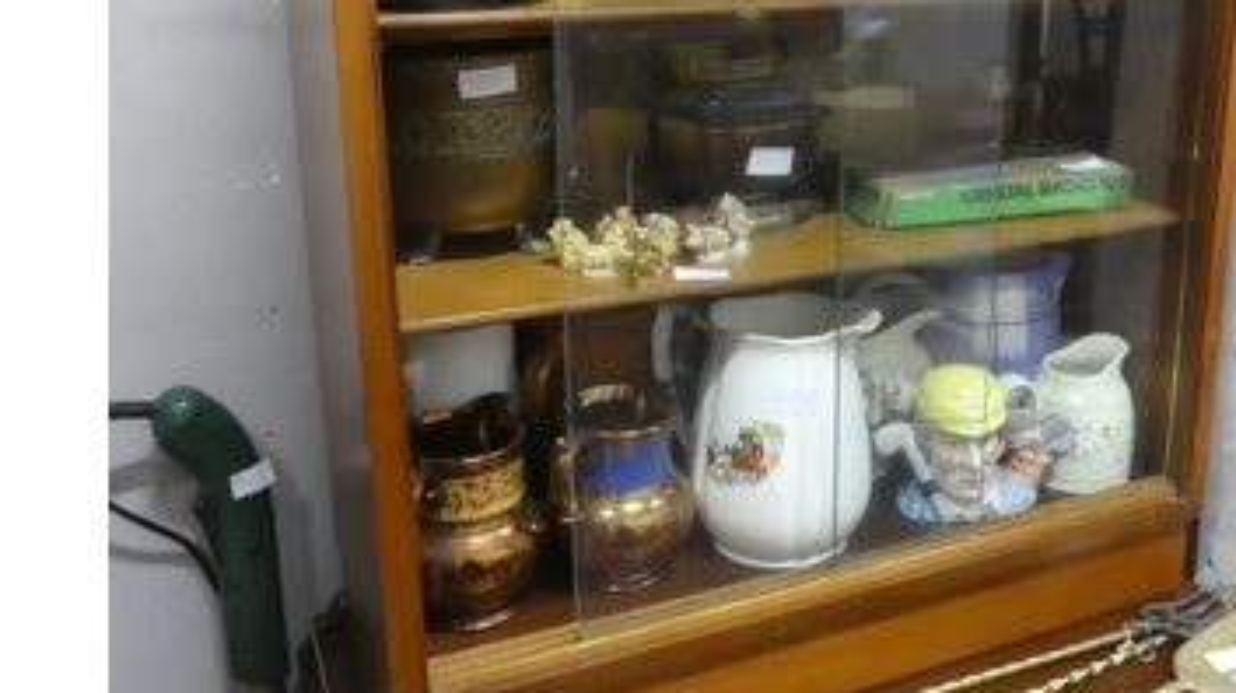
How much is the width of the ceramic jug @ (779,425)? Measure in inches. 5.4 inches
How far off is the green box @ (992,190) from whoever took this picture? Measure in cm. 139.2 centimetres
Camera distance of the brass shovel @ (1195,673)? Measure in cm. 134.2 centimetres
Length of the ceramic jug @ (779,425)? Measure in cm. 22.4 centimetres
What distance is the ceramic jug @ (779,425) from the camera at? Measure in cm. 130.0 centimetres
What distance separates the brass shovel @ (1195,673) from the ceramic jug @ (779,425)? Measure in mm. 408 millimetres
